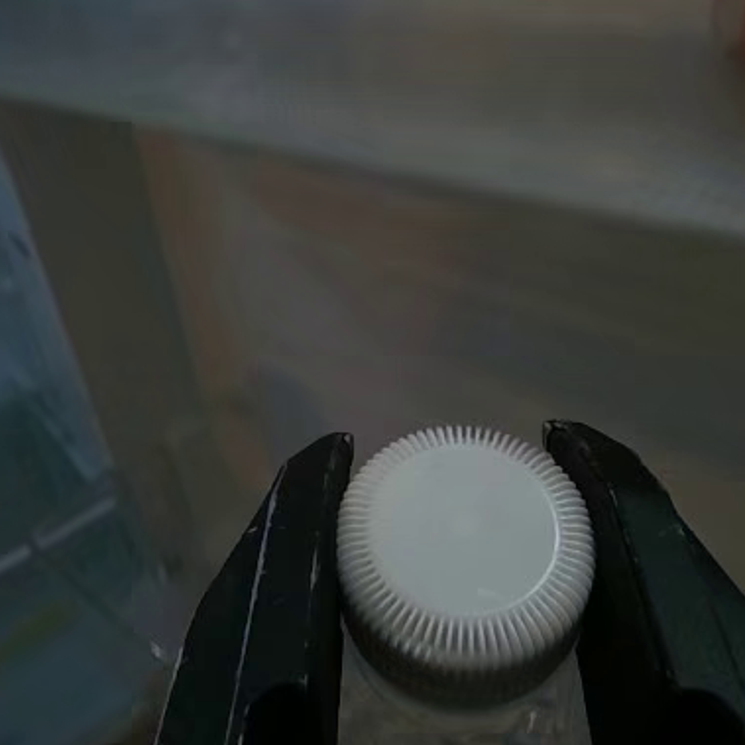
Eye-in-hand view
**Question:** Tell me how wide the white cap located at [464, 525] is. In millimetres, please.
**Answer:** 25

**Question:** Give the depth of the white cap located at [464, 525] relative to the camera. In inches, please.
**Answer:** 3

